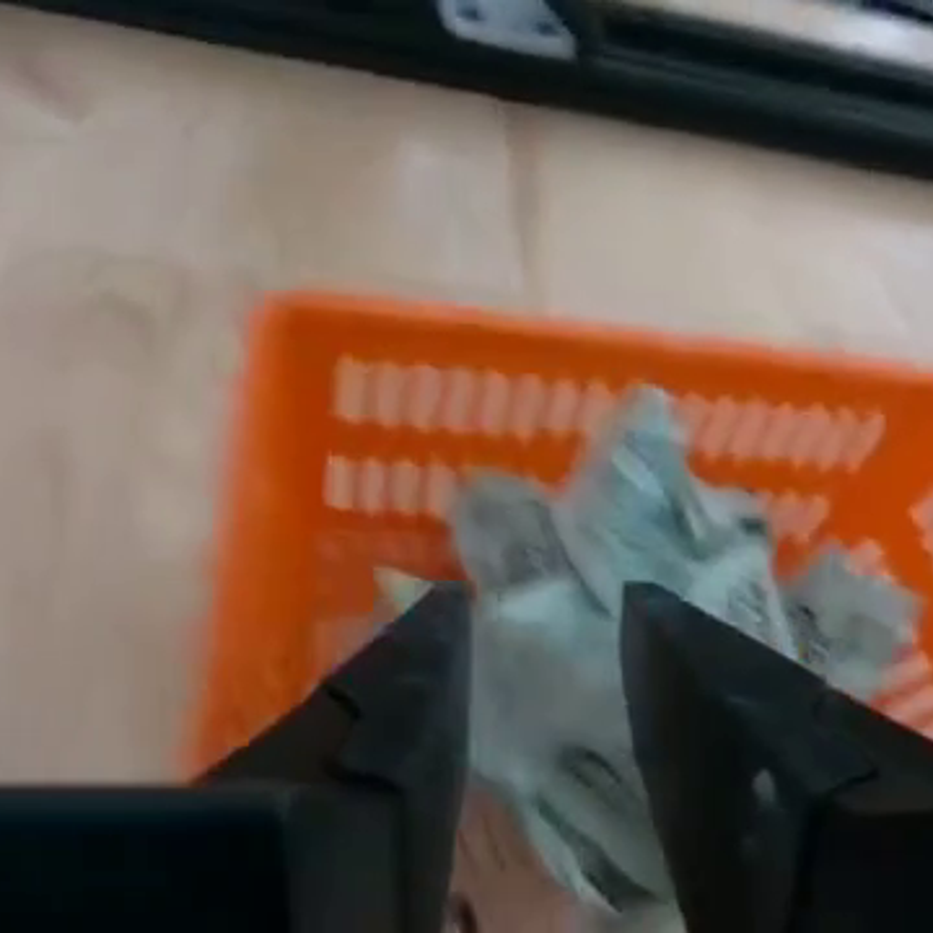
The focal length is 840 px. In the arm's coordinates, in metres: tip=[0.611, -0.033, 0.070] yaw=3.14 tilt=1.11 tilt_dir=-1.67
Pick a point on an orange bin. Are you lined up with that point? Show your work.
Orange bin: pixel (400, 392)
Going straight down, the gripper lands at: (479, 746)
Offset right in the image ≈ -0.019 m
Offset up in the image ≈ 0.060 m
Image right, in the arm's axes = (cos(yaw), sin(yaw)) = (cos(3.14), sin(3.14)) = (-1.000, 0.002)
Image up, in the arm's axes = (-sin(yaw), cos(yaw)) = (-0.002, -1.000)
Move = offset right · image right + offset up · image up = -0.019 · (-1.000, 0.002) + 0.060 · (-0.002, -1.000) = (0.019, -0.060) m
Target = tip + move = (0.611, -0.033) + (0.019, -0.060) = (0.630, -0.093) m
Distance to move = √(0.019² + (-0.060)²) = 0.063 m
Lined up (within 0.02 m)? 0.063 ≥ 0.02, so no
